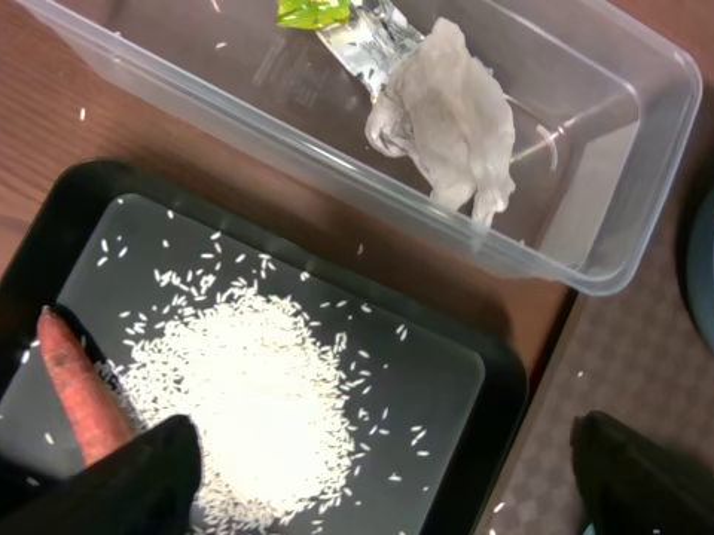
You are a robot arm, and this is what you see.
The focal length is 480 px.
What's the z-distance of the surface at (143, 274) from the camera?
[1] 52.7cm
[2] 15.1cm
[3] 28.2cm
[3]
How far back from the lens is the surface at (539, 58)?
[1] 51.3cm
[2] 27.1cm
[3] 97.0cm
[2]
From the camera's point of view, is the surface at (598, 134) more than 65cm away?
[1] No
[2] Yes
[1]
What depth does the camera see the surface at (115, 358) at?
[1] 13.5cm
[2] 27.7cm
[2]
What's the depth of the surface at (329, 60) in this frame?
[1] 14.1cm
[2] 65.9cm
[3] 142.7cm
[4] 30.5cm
[4]
